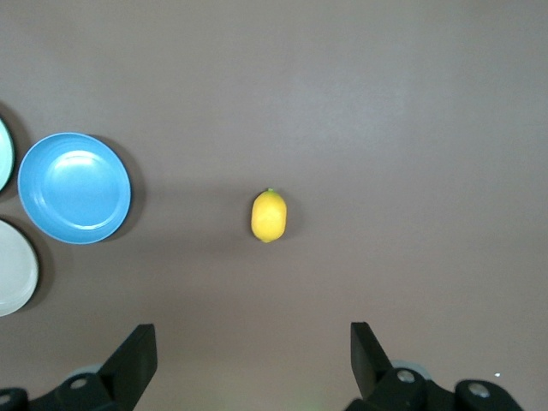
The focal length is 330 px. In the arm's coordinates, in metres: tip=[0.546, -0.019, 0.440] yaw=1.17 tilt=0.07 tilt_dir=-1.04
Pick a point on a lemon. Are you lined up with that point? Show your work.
Lemon: at (269, 213)
Going straight down, the gripper lands at: (276, 203)
Offset right in the picture: about -0.011 m
Offset up in the picture: about -0.015 m
Picture right, in the arm's axes = (cos(yaw), sin(yaw)) = (cos(1.17), sin(1.17)) = (0.390, 0.921)
Picture up, in the arm's axes = (-sin(yaw), cos(yaw)) = (-0.921, 0.390)
Move = offset right * picture right + offset up * picture up = -0.011 * (0.390, 0.921) + (-0.015) * (-0.921, 0.390) = (0.010, -0.016) m
Goal = tip + move = (0.546, -0.019) + (0.010, -0.016) = (0.556, -0.035) m
Length of the move = sqrt(0.010^2 + (-0.016)^2) = 0.019 m
Lined up (within 0.02 m)? 0.019 < 0.02, so yes
